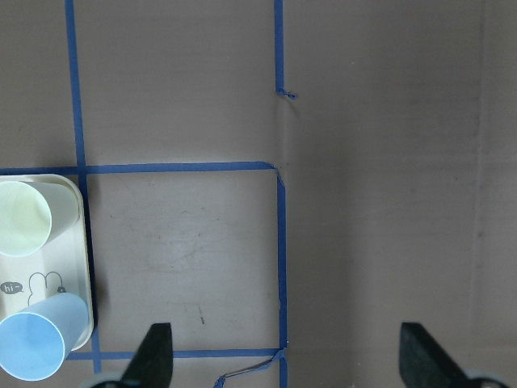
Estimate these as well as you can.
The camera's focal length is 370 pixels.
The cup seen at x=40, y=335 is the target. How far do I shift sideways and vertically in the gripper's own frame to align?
Left: 28.0 centimetres / down: 14.3 centimetres
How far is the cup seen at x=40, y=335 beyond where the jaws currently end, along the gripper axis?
27.4 centimetres
